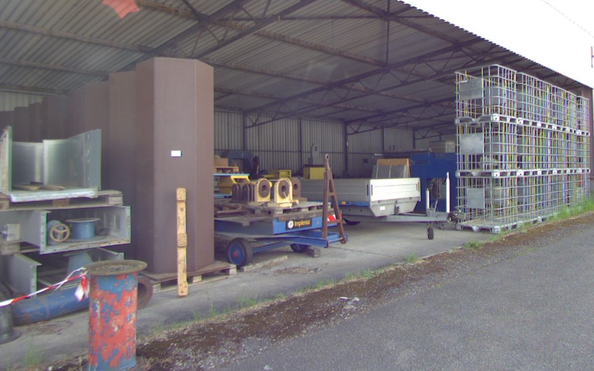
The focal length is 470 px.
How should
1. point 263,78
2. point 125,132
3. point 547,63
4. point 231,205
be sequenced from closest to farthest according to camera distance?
1. point 125,132
2. point 231,205
3. point 547,63
4. point 263,78

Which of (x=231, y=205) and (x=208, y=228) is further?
(x=231, y=205)

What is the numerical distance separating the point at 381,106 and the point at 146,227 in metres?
20.5

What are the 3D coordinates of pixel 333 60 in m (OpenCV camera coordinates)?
(1.26, -4.18, 15.90)

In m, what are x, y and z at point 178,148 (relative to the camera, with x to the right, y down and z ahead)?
(-1.42, -0.43, 5.73)

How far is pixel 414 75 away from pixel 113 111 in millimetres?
14504

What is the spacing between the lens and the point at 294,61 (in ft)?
51.5

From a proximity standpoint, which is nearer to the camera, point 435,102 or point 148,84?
point 148,84

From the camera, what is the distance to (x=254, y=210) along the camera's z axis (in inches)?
285

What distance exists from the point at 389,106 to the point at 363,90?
4689 millimetres

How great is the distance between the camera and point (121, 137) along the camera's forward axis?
648cm

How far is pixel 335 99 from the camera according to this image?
22.2m

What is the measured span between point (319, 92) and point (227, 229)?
14.9 m

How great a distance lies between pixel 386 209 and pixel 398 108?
16.7m

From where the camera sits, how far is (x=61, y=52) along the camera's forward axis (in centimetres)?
1332

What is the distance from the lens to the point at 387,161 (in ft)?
46.6

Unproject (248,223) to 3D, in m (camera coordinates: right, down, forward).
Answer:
(-0.63, 0.48, 6.25)

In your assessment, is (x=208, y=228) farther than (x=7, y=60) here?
No

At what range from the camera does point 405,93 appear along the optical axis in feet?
72.4

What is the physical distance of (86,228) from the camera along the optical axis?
523 cm

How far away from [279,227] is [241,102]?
613 inches

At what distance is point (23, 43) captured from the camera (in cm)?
1255

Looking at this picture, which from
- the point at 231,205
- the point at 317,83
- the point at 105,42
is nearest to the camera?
the point at 231,205
